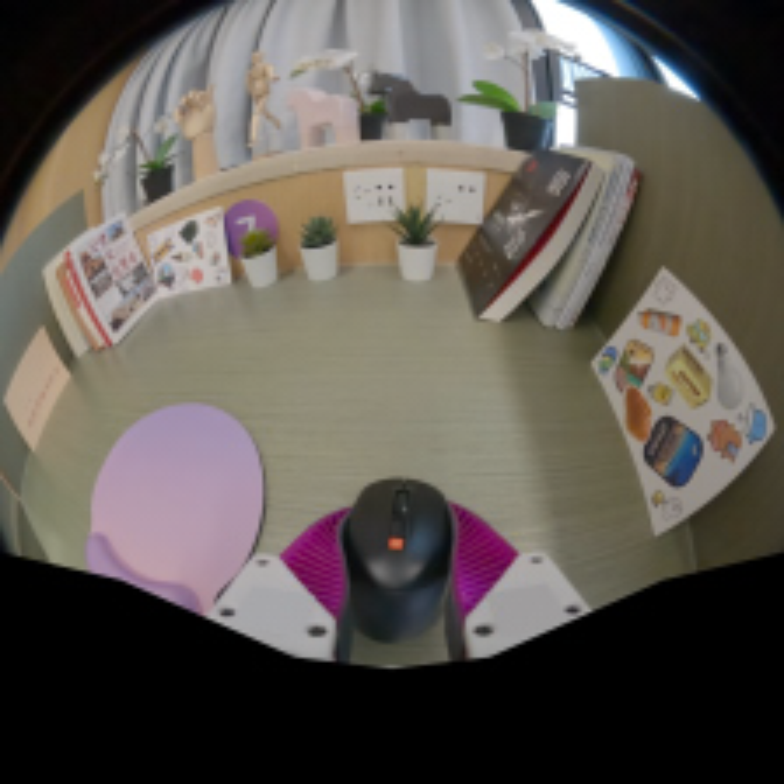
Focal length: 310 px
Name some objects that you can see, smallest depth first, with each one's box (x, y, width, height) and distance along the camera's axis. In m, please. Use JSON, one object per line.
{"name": "purple round card", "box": [91, 402, 171, 207], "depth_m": 0.201}
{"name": "black hardcover book", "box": [458, 150, 134, 168], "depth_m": 0.282}
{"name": "white power outlet", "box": [427, 168, 59, 56], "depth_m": 0.388}
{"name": "white power outlet", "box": [343, 168, 63, 56], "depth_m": 0.394}
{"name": "small potted succulent", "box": [392, 206, 46, 74], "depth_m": 0.395}
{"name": "small potted succulent", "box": [301, 217, 39, 63], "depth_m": 0.407}
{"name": "purple round card", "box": [224, 200, 56, 59], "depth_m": 0.412}
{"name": "small potted succulent", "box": [242, 231, 34, 56], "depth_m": 0.416}
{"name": "sticker sheet", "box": [147, 206, 84, 92], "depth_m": 0.441}

